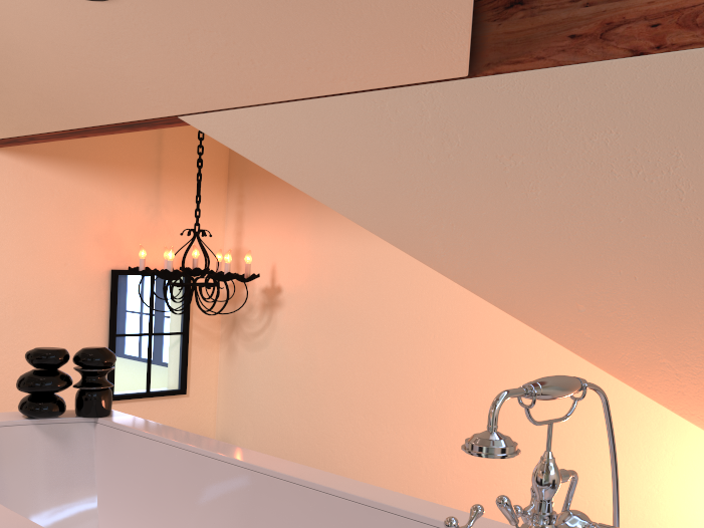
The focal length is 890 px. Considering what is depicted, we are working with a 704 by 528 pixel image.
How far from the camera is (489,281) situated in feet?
7.52

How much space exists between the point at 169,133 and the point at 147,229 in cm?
49

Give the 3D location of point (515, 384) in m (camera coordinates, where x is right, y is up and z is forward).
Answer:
(0.63, -0.47, 3.40)

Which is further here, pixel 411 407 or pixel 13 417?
pixel 411 407

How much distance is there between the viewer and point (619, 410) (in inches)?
122

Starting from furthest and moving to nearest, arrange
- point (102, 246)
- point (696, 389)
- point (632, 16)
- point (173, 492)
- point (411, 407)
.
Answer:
point (102, 246) > point (411, 407) > point (173, 492) > point (696, 389) > point (632, 16)

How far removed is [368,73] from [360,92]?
0.09 meters

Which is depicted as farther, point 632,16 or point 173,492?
point 173,492

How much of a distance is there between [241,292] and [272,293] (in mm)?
248

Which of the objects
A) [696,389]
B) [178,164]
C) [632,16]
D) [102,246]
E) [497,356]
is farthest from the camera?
[178,164]

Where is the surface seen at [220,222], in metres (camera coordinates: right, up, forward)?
(-0.69, 0.22, 4.68)

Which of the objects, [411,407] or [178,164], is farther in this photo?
[178,164]

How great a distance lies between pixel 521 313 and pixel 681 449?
3.44 ft

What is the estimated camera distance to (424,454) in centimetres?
372

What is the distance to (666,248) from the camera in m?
1.88

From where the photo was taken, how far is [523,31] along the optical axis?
1850mm

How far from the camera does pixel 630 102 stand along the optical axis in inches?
68.1

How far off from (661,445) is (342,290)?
5.32 ft

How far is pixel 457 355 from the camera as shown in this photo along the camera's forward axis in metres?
3.60

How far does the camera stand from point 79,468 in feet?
8.42

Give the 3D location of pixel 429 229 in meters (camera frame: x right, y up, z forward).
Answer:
(0.20, 0.09, 2.31)

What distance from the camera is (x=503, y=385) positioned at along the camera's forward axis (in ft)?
11.3

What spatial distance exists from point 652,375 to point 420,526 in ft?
2.49
